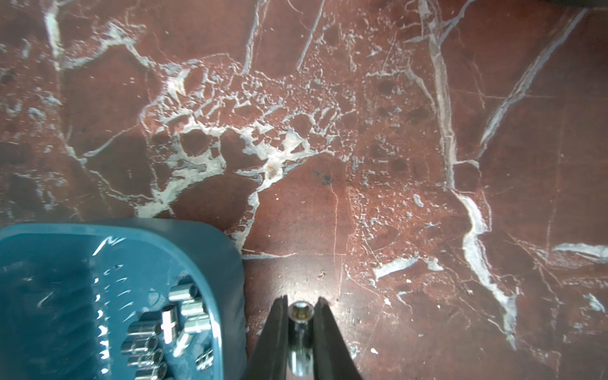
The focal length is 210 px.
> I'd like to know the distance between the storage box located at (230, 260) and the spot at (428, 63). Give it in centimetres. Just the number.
18.9
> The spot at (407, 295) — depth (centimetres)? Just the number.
16.3
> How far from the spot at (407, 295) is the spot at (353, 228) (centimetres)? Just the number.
6.3
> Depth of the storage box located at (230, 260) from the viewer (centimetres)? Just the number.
15.1
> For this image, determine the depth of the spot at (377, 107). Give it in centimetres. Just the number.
15.5
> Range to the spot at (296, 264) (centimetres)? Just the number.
17.2
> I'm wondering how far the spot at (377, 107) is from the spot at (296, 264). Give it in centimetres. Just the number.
12.7
